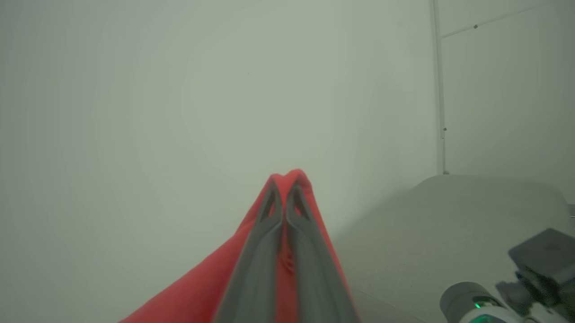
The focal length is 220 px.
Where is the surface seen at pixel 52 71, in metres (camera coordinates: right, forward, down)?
(-0.416, 0.353, -0.173)

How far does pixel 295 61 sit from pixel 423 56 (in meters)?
0.671

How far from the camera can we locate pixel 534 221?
59.4 cm

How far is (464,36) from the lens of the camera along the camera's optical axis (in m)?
0.887

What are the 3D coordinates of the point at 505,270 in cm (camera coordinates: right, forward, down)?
(47.0, 45.4, 22.0)

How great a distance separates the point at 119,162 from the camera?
429 millimetres

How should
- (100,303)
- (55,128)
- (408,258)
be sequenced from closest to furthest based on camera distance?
(55,128) → (100,303) → (408,258)

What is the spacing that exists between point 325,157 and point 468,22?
83.0cm

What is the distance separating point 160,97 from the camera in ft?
1.529

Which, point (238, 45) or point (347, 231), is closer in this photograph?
point (238, 45)

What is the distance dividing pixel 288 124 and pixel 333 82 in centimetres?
26.3

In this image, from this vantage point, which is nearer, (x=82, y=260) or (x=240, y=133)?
(x=82, y=260)

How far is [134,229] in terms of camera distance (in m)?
0.455

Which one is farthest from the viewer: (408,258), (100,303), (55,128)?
(408,258)

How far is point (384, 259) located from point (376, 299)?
0.424ft

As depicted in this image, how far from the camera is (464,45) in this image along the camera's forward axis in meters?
0.898

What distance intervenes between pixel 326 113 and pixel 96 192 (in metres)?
0.686

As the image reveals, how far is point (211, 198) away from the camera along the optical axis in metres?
0.559

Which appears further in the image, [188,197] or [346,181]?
[346,181]

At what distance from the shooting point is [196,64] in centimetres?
50.9

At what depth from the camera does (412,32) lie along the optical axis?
906 mm

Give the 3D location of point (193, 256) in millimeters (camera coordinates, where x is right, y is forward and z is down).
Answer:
(-241, 539, 215)

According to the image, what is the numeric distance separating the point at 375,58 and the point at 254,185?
2.299 ft
